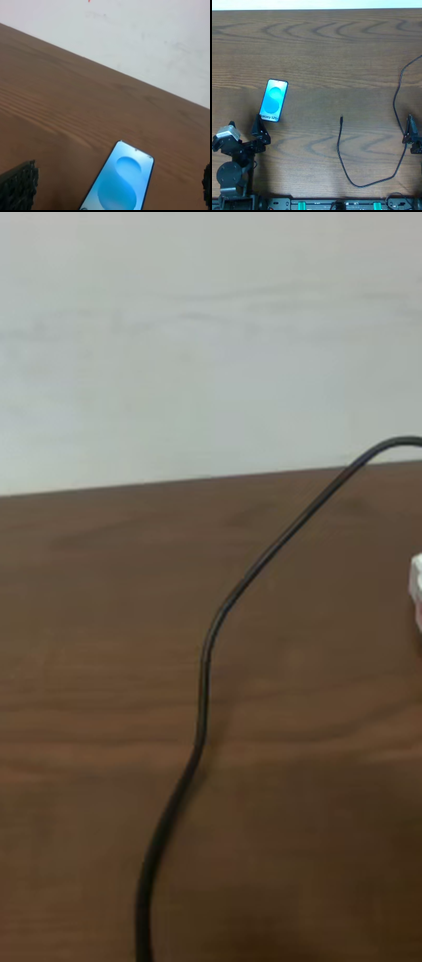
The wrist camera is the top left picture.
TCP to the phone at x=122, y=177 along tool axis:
0.14 m.
